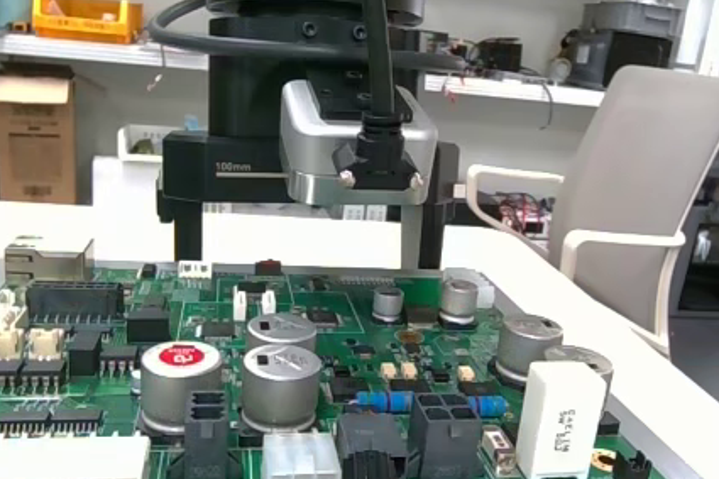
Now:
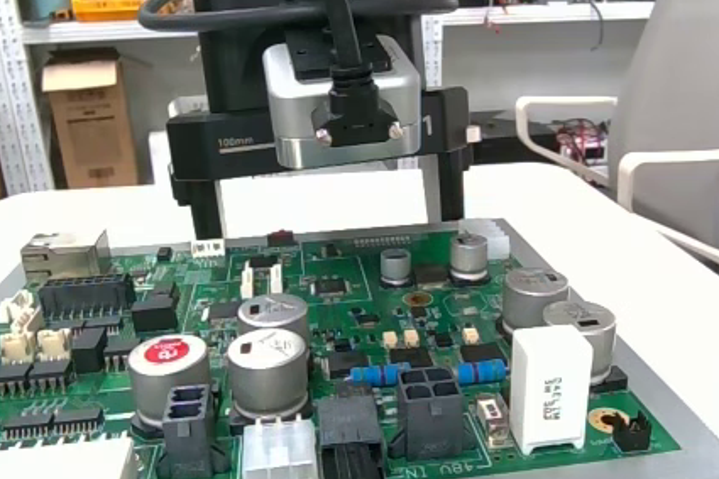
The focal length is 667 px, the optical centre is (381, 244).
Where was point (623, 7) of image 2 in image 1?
[573, 93]
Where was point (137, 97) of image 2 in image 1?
[86, 119]
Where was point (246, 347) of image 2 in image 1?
[262, 359]
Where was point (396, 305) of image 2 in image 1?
[389, 340]
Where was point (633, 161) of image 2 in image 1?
[578, 238]
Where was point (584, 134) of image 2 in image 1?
[525, 208]
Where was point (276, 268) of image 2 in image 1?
[268, 294]
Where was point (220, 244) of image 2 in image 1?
[208, 267]
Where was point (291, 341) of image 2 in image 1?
[307, 357]
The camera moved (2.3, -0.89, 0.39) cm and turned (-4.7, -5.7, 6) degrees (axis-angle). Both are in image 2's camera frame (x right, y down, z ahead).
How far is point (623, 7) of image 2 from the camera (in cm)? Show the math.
Match in image 1: (573, 93)
Lens distortion: small
With the camera's turn undone = (573, 93) rotated by (4.7, 5.7, -6) degrees = (632, 4)
Parallax in x = 632 - 623 = 9 px, too small to triangulate
Depth ≈ 257.1 cm
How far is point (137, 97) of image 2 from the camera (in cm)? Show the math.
Match in image 1: (86, 119)
Lens distortion: small
With the camera's turn undone = (86, 119) rotated by (4.7, 5.7, -6) degrees = (144, 95)
Parallax in x = 144 - 137 = 7 px, too small to triangulate
Depth ≈ 257.5 cm
